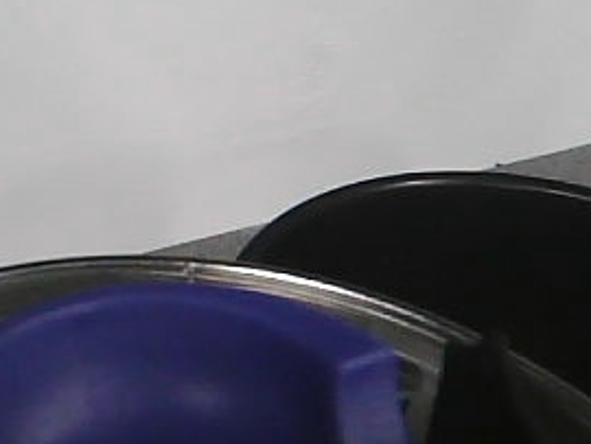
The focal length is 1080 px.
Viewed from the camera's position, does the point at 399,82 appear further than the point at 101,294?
Yes

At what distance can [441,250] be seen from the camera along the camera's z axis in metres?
0.357

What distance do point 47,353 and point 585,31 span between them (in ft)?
1.833

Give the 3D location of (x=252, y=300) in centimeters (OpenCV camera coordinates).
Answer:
(-0.4, 0.8, 11.0)

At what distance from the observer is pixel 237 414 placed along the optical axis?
0.102 meters

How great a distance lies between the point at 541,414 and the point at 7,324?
4.9 cm

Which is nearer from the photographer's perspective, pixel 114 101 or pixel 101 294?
pixel 101 294

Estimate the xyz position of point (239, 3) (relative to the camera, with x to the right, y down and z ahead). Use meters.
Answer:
(-0.025, -0.100, 0.488)

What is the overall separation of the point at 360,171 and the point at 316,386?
1.590 ft

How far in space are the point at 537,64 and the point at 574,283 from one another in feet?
0.918

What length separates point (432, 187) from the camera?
0.344 metres

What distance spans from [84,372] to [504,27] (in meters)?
0.511

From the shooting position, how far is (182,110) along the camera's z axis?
0.504 meters

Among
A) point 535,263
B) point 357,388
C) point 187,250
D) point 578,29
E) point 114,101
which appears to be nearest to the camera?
point 357,388

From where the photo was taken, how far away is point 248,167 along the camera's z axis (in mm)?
542

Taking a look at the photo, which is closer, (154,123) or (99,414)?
(99,414)

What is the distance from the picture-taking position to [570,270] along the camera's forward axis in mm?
353

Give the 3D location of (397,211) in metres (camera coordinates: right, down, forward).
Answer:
(0.032, -0.004, 0.345)

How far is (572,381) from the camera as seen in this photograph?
0.366 metres

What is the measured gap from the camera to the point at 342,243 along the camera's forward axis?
0.343 meters

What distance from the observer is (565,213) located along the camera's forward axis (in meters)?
0.344

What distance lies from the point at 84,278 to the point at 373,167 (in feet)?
1.381

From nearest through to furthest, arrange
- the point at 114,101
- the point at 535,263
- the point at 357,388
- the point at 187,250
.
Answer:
1. the point at 357,388
2. the point at 535,263
3. the point at 114,101
4. the point at 187,250
